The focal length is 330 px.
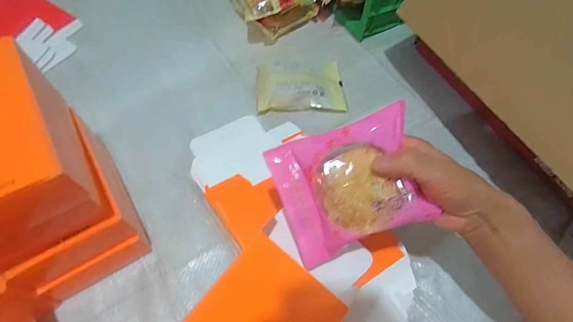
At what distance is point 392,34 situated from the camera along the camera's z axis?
1.783ft

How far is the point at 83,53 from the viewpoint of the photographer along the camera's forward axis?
1.754 feet

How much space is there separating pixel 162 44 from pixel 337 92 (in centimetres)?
30.6

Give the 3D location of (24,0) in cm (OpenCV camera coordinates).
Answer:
(-47.0, -28.8, 60.0)

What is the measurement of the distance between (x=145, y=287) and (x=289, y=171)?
210 millimetres

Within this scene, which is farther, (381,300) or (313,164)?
(381,300)

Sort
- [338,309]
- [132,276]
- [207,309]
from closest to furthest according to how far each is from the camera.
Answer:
[207,309] → [338,309] → [132,276]

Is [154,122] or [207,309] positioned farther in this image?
[154,122]

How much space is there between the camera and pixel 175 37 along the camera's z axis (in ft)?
1.863

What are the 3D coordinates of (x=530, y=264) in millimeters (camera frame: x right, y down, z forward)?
(200, 85, 274)

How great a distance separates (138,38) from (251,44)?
7.67 inches

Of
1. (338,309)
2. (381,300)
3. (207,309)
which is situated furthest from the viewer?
(381,300)

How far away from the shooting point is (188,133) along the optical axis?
46.0cm

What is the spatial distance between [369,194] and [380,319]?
141mm

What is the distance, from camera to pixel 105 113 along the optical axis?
46.8 centimetres

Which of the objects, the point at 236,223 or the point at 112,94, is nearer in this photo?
the point at 236,223

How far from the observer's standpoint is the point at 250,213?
360 mm

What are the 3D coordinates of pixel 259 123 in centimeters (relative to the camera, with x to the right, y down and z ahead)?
(-3.7, -5.1, 46.0)

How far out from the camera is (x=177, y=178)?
42.0 centimetres

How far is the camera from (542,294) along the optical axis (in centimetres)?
27.7

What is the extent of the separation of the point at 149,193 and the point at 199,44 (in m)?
0.277

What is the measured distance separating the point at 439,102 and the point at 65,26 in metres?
0.616

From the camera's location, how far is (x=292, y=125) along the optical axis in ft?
1.512
